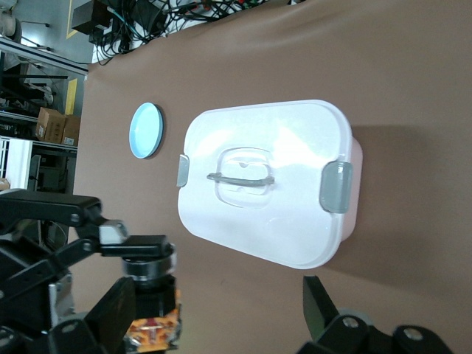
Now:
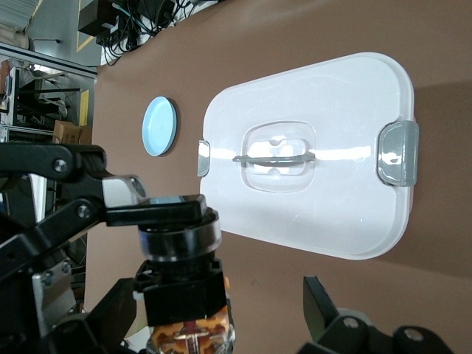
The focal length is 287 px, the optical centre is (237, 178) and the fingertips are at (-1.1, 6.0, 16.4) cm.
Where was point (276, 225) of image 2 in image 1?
[241, 235]
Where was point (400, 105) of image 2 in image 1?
[340, 147]
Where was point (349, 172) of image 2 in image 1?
[298, 197]
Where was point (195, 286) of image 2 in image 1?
[156, 296]
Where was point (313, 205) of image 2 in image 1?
[270, 221]
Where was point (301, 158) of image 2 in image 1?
[262, 182]
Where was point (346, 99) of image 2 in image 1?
[300, 137]
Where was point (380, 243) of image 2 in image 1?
[317, 257]
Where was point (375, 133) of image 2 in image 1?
[320, 168]
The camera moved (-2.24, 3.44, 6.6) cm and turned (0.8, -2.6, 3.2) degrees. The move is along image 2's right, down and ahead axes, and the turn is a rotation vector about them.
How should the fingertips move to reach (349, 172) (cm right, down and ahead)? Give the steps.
Match in image 1: (298, 197)
Lens distortion: small
Without the rotation = (298, 197) rotated by (-0.8, 2.6, -3.2) degrees = (313, 197)
Disparity in x = 313 − 349 = -36 px
Pixels from centre = 313 − 237 = 76 px
Depth = (focal length × move right − pixels from centre × move ahead) ÷ disparity = (287 × (-2.24) − 76 × 6.6) ÷ (-36) = (-642.88 − 501.6) ÷ (-36) = -1144.48 ÷ (-36) = 31.8 cm
Right of the camera = (x − centre x) × depth ÷ focal length = (349 − 237) × 31.8 ÷ 287 = 12.4 cm
Down from the camera = (y − centre y) × depth ÷ focal length = (172 − 178) × 31.8 ÷ 287 = -0.7 cm
Offset = (right, down, depth) − fingertips = (12.4, -0.7, 31.8) − (-1.1, 6.0, 16.4) = (13.5, -6.7, 15.4) cm
If I closed now, would that point be between the fingertips? no
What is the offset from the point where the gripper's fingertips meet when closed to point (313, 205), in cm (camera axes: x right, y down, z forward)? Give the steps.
Match in image 1: (270, 221)
Lens distortion: small
Without the rotation = (270, 221) rotated by (-0.8, 2.6, -3.2) degrees = (286, 223)
Disparity in x = 286 − 313 = -27 px
Pixels from centre = 286 − 237 = 49 px
Depth = (focal length × move right − pixels from centre × move ahead) ÷ disparity = (287 × (-2.24) − 49 × 6.6) ÷ (-27) = (-642.88 − 323.4) ÷ (-27) = -966.28 ÷ (-27) = 35.8 cm
Right of the camera = (x − centre x) × depth ÷ focal length = (313 − 237) × 35.8 ÷ 287 = 9.5 cm
Down from the camera = (y − centre y) × depth ÷ focal length = (205 − 178) × 35.8 ÷ 287 = 3.4 cm
Offset = (right, down, depth) − fingertips = (9.5, 3.4, 35.8) − (-1.1, 6.0, 16.4) = (10.6, -2.6, 19.4) cm
If I closed now, would that point be between the fingertips? no
